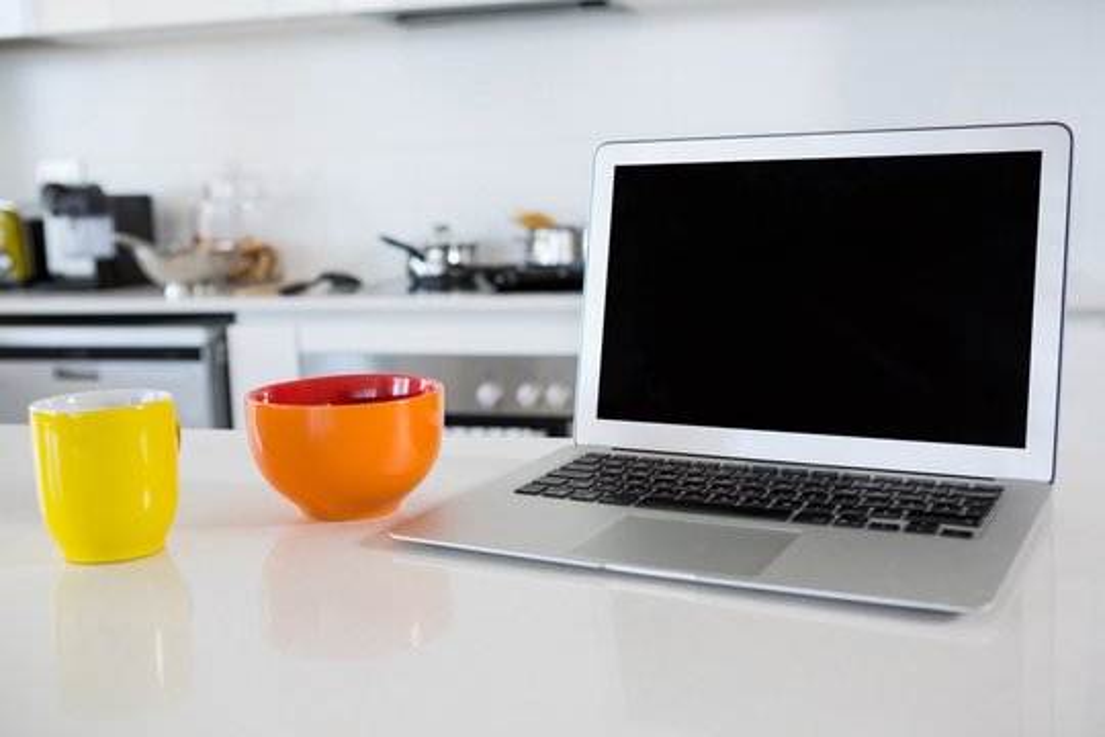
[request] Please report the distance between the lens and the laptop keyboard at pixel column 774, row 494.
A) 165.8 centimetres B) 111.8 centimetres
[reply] B
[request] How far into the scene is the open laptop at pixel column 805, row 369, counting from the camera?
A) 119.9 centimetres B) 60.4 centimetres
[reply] A
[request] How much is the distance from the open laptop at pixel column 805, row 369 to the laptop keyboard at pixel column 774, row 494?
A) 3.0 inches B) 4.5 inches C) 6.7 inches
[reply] B
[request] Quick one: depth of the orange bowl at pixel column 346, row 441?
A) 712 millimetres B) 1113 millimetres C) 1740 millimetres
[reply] B
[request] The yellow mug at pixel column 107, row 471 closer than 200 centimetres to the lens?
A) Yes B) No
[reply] A
